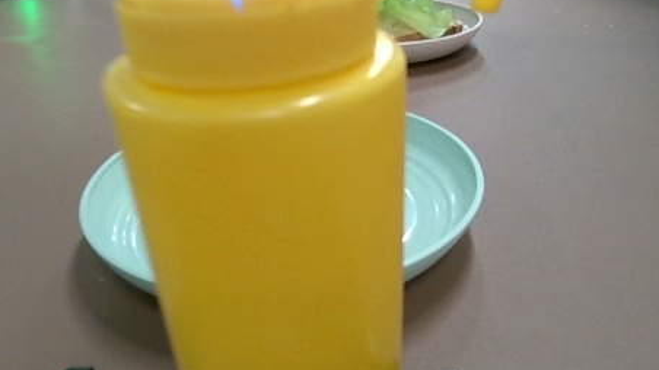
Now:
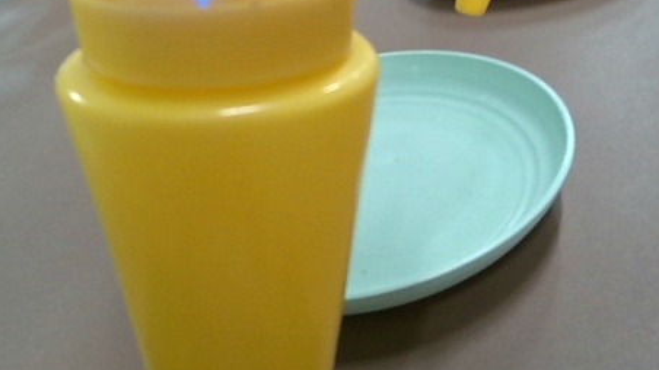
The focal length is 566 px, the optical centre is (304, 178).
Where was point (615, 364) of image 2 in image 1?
[543, 339]
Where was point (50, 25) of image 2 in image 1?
out of view
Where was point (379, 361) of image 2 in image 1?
hidden
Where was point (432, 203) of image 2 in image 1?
hidden
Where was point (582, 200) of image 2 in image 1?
[480, 222]
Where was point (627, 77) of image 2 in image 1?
[486, 135]
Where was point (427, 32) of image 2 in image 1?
hidden
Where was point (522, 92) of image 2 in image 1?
[418, 137]
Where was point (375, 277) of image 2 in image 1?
hidden
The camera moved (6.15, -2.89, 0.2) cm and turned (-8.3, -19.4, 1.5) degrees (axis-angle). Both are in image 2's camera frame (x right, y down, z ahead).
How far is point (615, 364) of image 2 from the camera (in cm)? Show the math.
In image 1: (543, 339)
Lens distortion: small
Without the rotation = (543, 339) rotated by (8.3, 19.4, -1.5) degrees = (809, 270)
Parallax in x = 809 − 615 = 194 px
Pixels from centre = 809 − 304 = 505 px
Depth = (focal length × move right − pixels from centre × move ahead) ÷ parallax = (566 × 6.15 − 505 × 0.2) ÷ 194 = (3480.9 − 101) ÷ 194 = 3379.9 ÷ 194 = 17.4 cm
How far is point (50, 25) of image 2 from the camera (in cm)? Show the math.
In image 1: out of view, so can't triangulate
Estimated depth ≈ 75.2 cm
